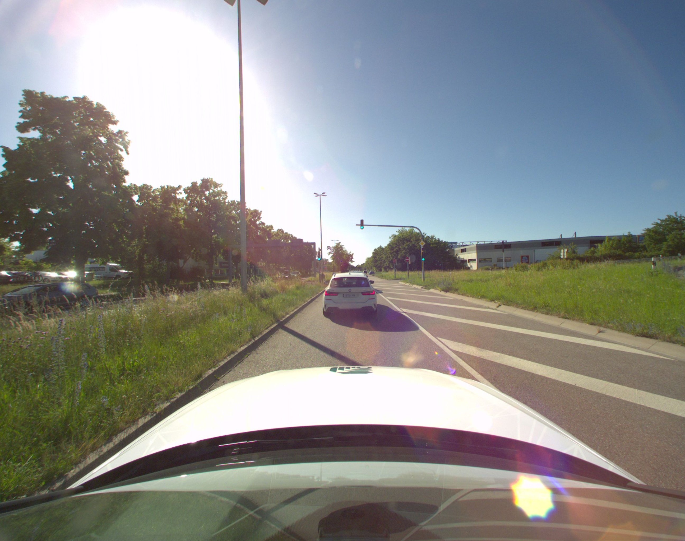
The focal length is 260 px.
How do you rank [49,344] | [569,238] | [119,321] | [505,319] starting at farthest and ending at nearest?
[569,238] > [505,319] > [119,321] > [49,344]

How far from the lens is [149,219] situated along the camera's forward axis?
28.6 meters

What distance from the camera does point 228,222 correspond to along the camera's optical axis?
1608 inches

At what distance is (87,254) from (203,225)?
510 inches

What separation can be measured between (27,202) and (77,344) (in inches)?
908

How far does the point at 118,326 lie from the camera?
4.38 metres

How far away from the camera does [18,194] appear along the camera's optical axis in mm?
17076

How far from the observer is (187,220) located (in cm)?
3196

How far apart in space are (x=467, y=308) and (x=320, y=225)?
35453 millimetres

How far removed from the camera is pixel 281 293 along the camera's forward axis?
38.6 feet

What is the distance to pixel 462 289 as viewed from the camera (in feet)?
47.1

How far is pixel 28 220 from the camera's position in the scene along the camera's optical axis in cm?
1833

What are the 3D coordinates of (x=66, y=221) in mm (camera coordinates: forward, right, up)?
(20212, -22131, 3684)

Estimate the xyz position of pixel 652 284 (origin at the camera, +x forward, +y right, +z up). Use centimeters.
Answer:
(1040, 1237, -62)

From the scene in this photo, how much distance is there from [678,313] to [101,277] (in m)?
48.3

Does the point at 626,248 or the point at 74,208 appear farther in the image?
the point at 626,248

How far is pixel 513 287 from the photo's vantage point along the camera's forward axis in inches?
507

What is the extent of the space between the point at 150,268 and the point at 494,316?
49.7 m

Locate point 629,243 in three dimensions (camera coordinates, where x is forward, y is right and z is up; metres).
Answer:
(50.46, 55.59, 4.93)

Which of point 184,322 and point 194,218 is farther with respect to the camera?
point 194,218

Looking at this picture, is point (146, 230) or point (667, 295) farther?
point (146, 230)

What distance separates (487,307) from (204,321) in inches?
383

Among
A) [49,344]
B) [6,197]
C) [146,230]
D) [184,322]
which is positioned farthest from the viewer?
[146,230]
